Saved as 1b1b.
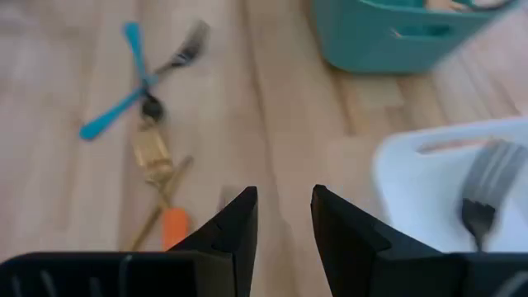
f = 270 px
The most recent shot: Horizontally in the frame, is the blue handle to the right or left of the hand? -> left
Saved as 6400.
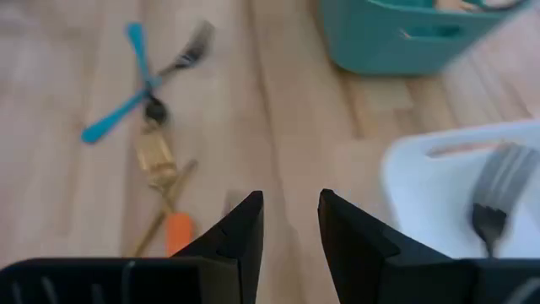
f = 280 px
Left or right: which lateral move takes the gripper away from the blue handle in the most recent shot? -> right
